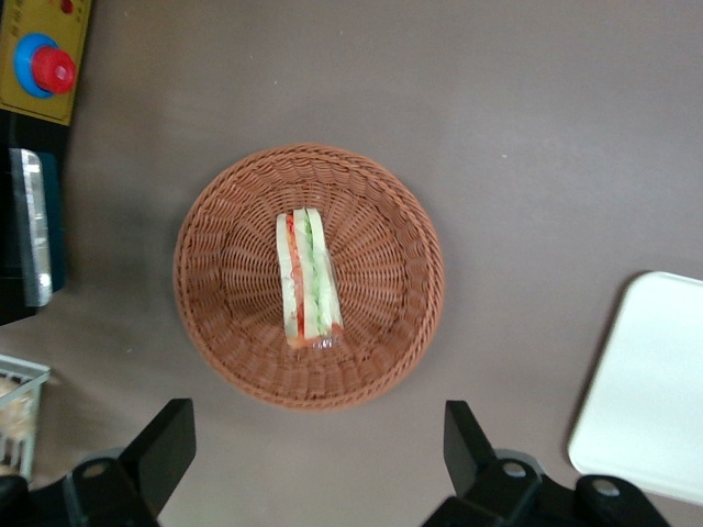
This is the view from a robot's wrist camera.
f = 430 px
To avoid the sandwich, the gripper should sidestep right.
To line up with the gripper, the basket at (x=231, y=329) must be moved to the right in this image.
